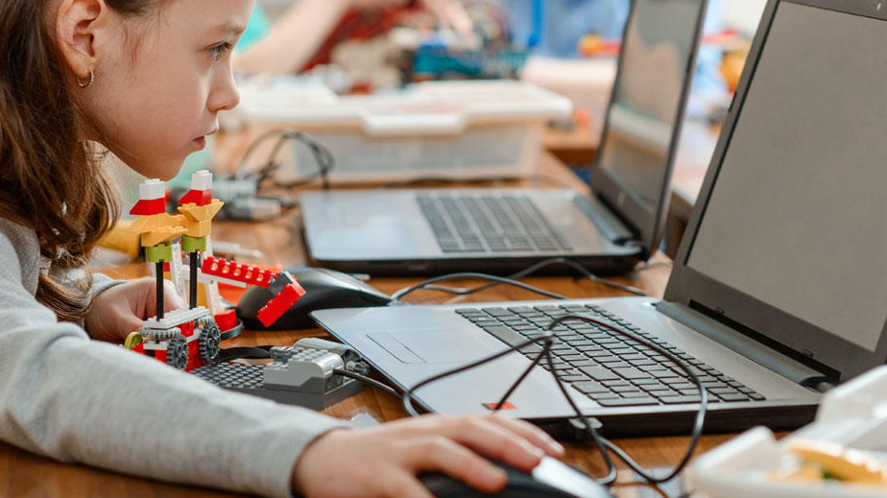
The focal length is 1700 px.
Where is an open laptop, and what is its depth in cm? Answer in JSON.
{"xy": [552, 211], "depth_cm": 165.9}
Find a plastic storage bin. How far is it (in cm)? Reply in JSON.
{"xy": [409, 130], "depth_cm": 185.7}
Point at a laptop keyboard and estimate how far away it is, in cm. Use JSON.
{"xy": [609, 357], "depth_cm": 117.3}
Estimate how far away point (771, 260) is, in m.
1.186
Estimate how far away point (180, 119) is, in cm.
123.8
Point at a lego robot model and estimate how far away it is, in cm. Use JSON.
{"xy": [160, 247], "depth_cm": 116.5}
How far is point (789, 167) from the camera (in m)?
1.186
